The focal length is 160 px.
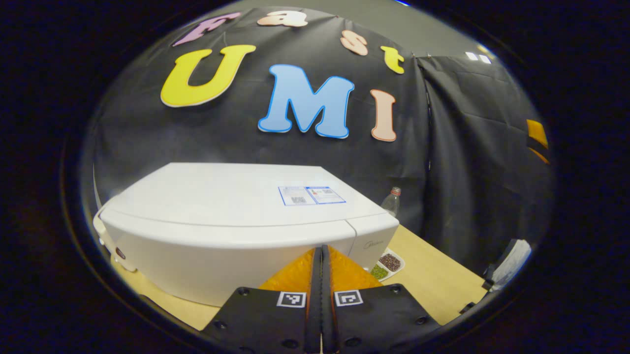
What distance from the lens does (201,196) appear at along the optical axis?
0.595 ft

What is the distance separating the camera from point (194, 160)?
0.414m

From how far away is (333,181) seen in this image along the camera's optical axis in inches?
13.08

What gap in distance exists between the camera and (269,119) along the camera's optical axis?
0.493 m

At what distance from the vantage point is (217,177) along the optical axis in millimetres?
260

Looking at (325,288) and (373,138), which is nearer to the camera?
(325,288)

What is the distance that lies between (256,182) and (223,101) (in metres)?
0.394

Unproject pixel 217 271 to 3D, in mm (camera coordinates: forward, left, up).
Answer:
(120, 108, -116)

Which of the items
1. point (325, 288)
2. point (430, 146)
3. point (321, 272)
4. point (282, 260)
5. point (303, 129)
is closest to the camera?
point (325, 288)

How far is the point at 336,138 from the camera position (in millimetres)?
616

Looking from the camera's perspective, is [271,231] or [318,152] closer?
[271,231]

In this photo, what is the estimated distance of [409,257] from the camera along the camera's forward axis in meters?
0.427

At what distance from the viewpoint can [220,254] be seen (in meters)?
0.116

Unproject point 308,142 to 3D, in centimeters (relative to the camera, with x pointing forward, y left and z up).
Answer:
(57.6, 2.3, 16.0)

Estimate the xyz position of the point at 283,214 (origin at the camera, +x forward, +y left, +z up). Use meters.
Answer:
(0.184, 0.038, -0.047)

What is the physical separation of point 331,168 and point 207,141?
48.6 cm

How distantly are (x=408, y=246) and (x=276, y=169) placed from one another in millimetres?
584

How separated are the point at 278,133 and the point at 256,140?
3.22 inches

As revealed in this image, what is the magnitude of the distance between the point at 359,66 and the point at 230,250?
903 millimetres

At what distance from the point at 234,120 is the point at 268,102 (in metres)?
0.138

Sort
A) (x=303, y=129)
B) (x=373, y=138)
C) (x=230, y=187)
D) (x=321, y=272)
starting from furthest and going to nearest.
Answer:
1. (x=373, y=138)
2. (x=303, y=129)
3. (x=230, y=187)
4. (x=321, y=272)

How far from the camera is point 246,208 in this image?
18.1 centimetres

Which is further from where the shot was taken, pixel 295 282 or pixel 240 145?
pixel 240 145
